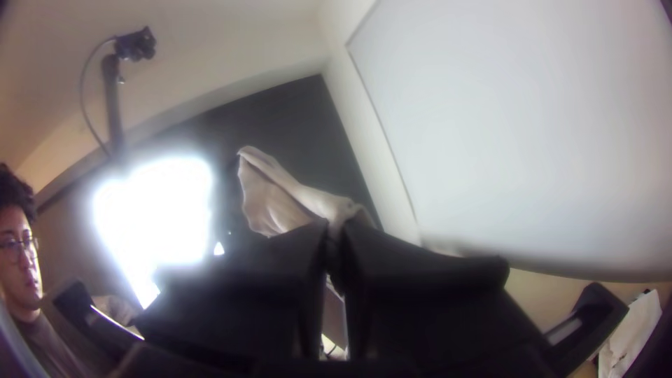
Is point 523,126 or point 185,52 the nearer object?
point 523,126

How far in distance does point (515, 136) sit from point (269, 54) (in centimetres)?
157.2

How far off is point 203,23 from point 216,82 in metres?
0.429

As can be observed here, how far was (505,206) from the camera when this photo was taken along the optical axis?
0.789 meters

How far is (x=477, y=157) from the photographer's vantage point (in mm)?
873

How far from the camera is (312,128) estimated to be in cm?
197.2

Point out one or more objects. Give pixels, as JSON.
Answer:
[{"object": "shirt", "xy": [280, 196]}]

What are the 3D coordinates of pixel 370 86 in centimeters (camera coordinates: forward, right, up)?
(141.6, 20.8, 45.4)

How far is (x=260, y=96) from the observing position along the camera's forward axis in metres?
1.847

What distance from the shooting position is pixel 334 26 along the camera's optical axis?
4.839 ft

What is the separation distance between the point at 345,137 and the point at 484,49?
150.4cm

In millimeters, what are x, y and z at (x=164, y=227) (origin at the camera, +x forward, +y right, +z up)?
(1076, -984, -380)

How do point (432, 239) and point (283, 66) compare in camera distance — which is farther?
point (283, 66)

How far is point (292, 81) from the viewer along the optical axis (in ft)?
6.379

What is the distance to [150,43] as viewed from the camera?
1.058 meters

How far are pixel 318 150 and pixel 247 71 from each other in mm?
848

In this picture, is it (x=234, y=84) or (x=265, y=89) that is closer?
(x=234, y=84)

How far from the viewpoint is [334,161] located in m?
2.010
